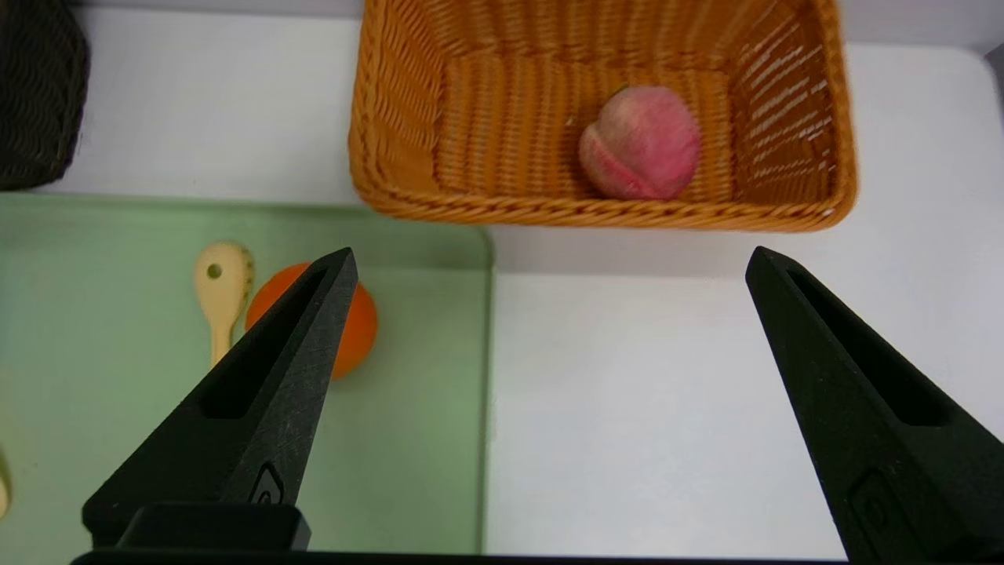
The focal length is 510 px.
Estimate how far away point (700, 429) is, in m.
0.344
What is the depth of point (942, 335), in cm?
36.5
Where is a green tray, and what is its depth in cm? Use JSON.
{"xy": [102, 377], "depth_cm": 33.7}
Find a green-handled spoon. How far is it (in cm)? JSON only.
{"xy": [221, 285], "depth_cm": 33.4}
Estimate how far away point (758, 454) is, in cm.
34.1
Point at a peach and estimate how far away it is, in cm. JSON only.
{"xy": [640, 143], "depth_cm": 30.1}
